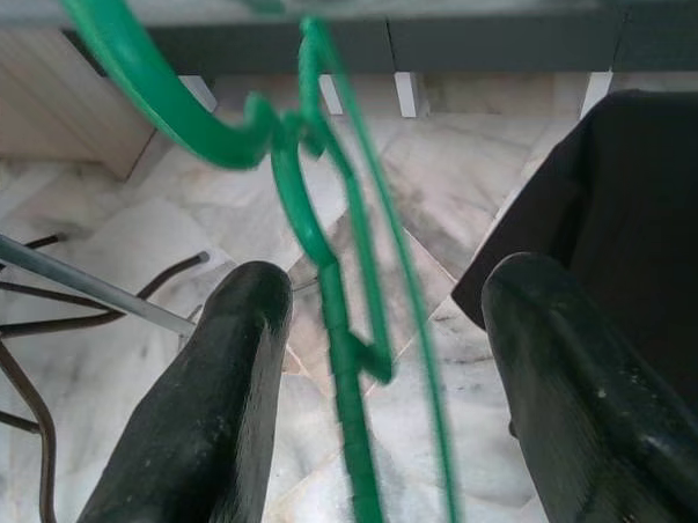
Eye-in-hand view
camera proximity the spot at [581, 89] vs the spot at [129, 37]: the spot at [129, 37]
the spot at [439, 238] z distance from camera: 35.7in
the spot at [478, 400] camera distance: 29.6in
